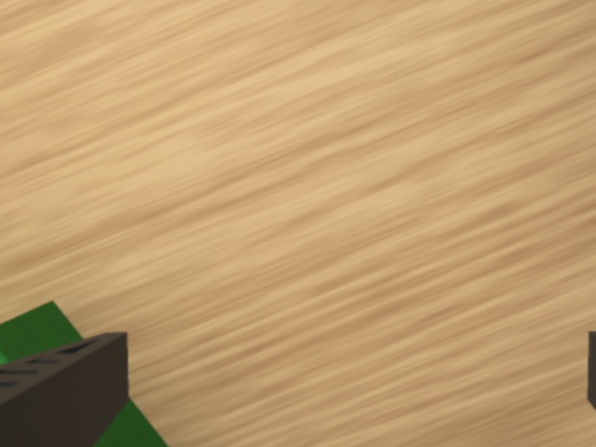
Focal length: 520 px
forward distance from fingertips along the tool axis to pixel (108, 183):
9.4 centimetres
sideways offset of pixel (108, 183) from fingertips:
left by 10.4 centimetres
